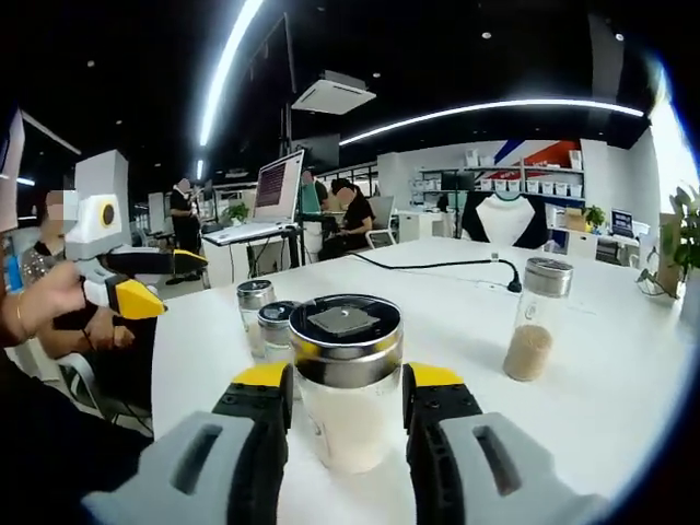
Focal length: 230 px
[INFO] range to the surface at [321, 306]: 0.117 meters
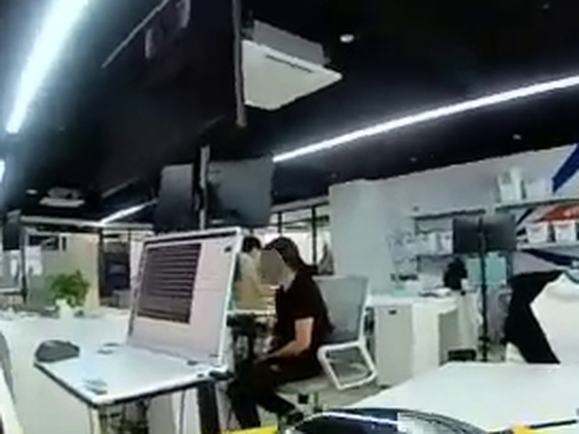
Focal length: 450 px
[INFO] range to the surface at [524, 296]: 1.171 meters
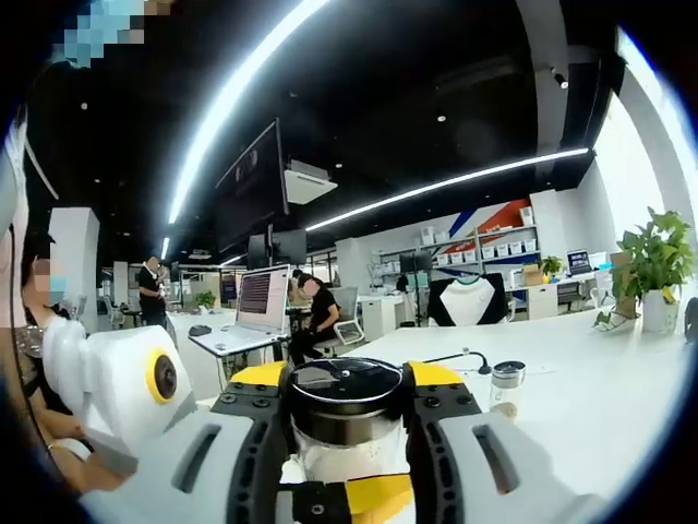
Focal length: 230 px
[INFO] range to the surface at [521, 246]: 3.655 meters
